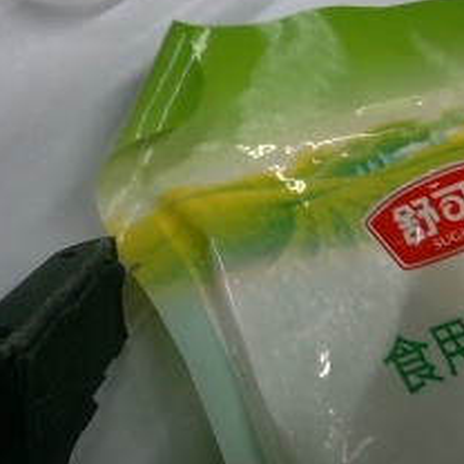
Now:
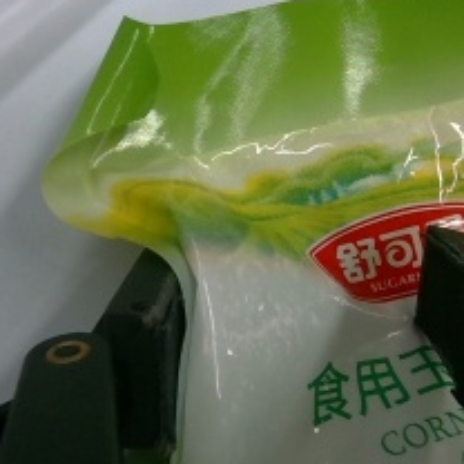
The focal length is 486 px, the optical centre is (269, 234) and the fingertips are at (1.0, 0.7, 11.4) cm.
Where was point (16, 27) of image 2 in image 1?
[210, 8]
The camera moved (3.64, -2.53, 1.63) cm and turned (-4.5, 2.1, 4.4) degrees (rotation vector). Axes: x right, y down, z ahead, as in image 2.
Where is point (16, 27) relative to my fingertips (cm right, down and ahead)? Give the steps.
Same point in image 1: (210, 8)
Lens distortion: small
Without the rotation = (210, 8) rotated by (4.5, -2.1, -4.4) degrees = (170, -36)
Shift in x = 170 - 16 = 154 px
Pixels from centre = 170 - 269 = -99 px
Depth = (focal length × move right - pixels from centre × move ahead) / shift = (486 × 3.64 - (-99) × 1.63) / 154 = (1769.04 - (-161.37)) / 154 = 1930.41 / 154 = 12.5 cm
Right of the camera = (x - centre x) × depth / focal length = (16 - 269) × 12.5 / 486 = -6.5 cm
Down from the camera = (y - centre y) × depth / focal length = (27 - 234) × 12.5 / 486 = -5.3 cm
From the fingertips = (right, down, depth) - fingertips = (-6.5, -5.3, 12.5) - (1.0, 0.7, 11.4) = (-7.5, -6.0, 1.1) cm
Would closing now pinch that exact spot? no
